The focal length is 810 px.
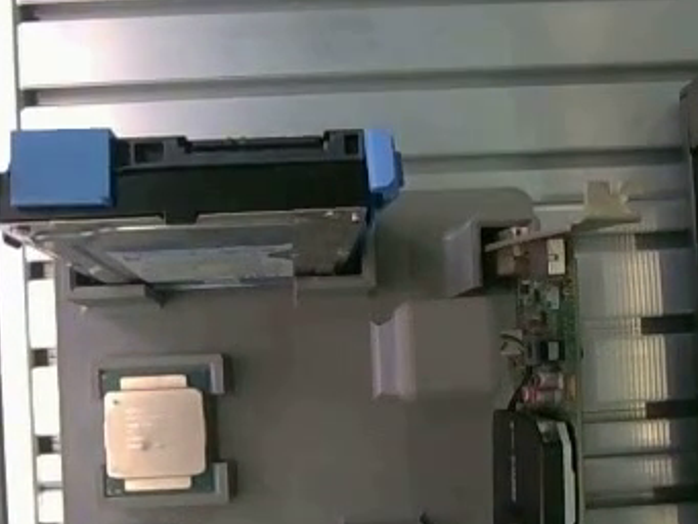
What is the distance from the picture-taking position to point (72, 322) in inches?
14.04

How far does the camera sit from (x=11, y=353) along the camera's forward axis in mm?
360

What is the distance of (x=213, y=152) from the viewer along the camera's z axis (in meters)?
0.22

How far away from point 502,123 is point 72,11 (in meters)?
0.21

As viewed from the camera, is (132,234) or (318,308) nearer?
(132,234)

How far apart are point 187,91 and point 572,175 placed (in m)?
0.18

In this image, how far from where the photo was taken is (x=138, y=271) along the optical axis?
298 mm

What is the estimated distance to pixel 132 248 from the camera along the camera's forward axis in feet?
0.82

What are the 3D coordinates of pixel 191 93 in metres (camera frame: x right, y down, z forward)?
(-0.074, -0.078, 0.383)

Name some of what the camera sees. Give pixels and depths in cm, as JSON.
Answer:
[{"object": "square silver processor", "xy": [154, 428], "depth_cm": 33.7}, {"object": "blue-labelled hard drive", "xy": [177, 199], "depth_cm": 21.6}, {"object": "upright graphics card", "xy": [539, 467], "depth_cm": 28.8}]

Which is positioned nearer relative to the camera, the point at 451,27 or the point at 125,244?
the point at 125,244

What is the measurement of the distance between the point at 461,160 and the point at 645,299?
10.8 cm

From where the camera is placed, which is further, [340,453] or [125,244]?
[340,453]

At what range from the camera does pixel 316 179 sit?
219 mm

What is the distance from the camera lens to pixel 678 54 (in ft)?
1.31

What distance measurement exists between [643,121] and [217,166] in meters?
0.25

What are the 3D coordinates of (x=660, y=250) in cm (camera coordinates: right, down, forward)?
(14.5, -0.5, 38.5)

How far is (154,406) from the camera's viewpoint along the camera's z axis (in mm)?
339
